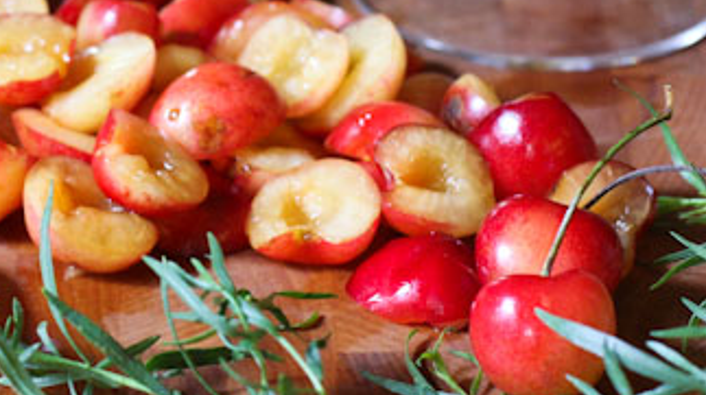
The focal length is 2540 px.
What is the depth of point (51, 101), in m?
0.435
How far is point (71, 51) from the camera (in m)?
0.440
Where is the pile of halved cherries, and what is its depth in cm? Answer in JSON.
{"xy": [151, 127], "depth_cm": 42.0}
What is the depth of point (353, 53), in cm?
43.9
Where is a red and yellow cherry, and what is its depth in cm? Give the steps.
Position in the image: (532, 339)
Edges: (479, 363), (610, 295)
Size in pixels = √((610 - 479)² + (363 - 295)²) = 148 px
Physical size ≈ 2.2 cm
Distance from the camera = focal length · physical size / size in pixels = 2540 · 2.2 / 148 = 37.8 cm
